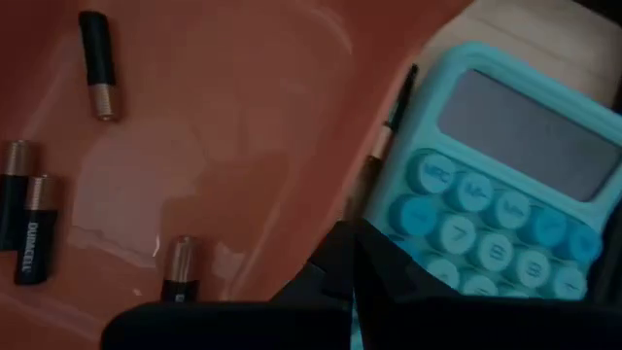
The surface at (x=161, y=203) lies at a distance from the surface at (x=153, y=262) of about 1 in.
The z-distance from the camera to the blue calculator located at (x=505, y=194) is 5 in.
In camera coordinates, the surface at (x=153, y=262) has a depth of 5 in.
The distance between the lens and the surface at (x=400, y=14) is 5 in.
